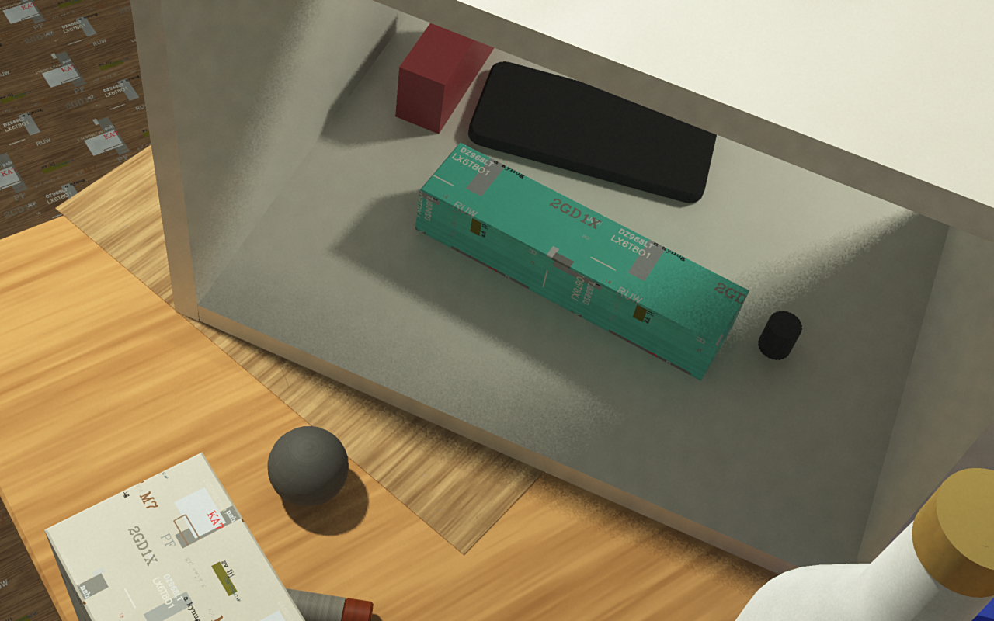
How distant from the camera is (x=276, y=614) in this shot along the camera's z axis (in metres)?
0.414

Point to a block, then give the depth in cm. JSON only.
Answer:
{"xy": [437, 76], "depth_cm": 75.2}

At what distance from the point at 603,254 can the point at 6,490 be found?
1.074ft

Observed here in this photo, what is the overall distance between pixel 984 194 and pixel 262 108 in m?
0.375

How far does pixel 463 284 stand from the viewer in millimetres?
719

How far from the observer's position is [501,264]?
718 millimetres

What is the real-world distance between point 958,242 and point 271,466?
15.96 inches

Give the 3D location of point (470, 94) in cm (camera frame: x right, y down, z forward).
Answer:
(-1.6, -13.5, 80.5)

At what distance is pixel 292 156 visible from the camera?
0.737 metres

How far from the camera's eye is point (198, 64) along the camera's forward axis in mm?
573

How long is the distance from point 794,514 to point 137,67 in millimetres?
1638

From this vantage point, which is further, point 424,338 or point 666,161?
point 666,161

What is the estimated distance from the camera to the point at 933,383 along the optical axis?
64.3 cm

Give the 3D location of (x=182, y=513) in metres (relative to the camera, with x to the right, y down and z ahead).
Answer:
(-0.105, 0.068, 0.431)

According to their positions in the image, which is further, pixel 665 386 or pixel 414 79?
pixel 414 79

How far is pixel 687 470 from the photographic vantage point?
0.667 metres

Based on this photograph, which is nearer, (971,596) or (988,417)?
(971,596)

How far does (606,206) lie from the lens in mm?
765

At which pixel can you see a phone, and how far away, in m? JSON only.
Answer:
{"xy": [590, 133], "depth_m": 0.786}
